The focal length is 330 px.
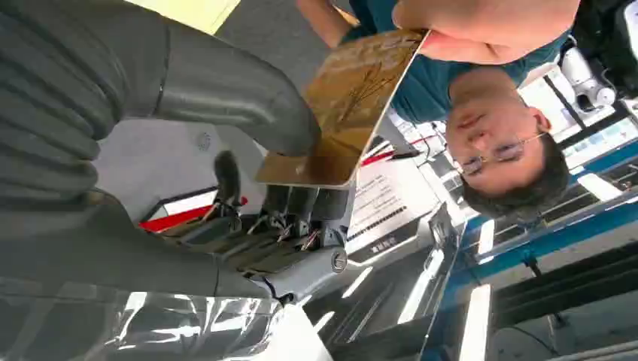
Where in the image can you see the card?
[350,105]

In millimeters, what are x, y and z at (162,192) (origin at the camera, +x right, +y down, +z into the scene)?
(-1479, 92, 3066)

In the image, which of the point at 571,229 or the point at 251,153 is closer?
the point at 251,153

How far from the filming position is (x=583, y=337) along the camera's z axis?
263.8 cm

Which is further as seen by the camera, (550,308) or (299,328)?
(299,328)

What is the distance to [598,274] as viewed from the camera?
2.906 metres

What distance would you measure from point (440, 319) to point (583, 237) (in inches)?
70.38

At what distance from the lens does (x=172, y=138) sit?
92.27 inches

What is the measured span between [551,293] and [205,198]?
11.648ft

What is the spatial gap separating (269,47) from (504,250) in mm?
3436

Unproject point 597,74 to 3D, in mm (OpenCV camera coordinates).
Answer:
(1228, -482, 1421)

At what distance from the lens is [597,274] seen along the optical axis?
291.0 cm

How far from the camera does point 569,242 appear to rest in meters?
3.438

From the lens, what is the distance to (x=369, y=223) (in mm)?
6727

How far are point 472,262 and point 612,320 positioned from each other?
1491 mm

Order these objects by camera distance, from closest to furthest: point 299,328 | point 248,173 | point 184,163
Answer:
point 248,173 → point 184,163 → point 299,328

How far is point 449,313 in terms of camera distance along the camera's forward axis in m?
3.295

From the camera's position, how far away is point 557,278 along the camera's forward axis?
308.3cm
